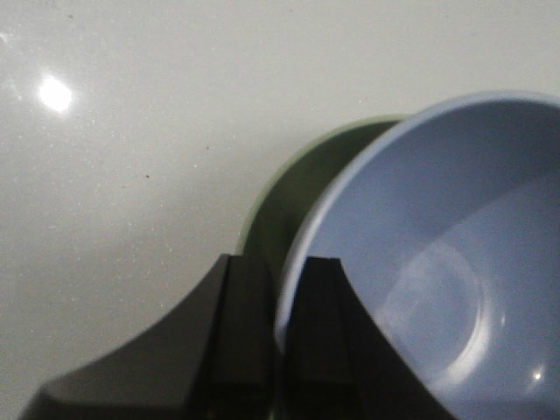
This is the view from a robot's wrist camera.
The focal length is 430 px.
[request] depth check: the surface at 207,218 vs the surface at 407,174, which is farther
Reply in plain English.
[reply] Comparing the surface at 207,218 with the surface at 407,174, the object at greater depth is the surface at 207,218.
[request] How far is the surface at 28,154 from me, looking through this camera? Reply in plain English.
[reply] The surface at 28,154 is at a depth of 8.3 in.
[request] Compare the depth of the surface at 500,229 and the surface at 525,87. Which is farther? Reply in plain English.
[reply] Between the surface at 500,229 and the surface at 525,87, the more distant from the lens is the surface at 525,87.
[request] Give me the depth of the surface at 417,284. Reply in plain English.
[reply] The surface at 417,284 lies at roughly 6.5 in from the camera.
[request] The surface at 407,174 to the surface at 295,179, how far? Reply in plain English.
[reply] The actual distance between the surface at 407,174 and the surface at 295,179 is close to 2.8 in.
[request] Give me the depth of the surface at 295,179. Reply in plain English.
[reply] The surface at 295,179 appears at a camera distance of 8.0 in.
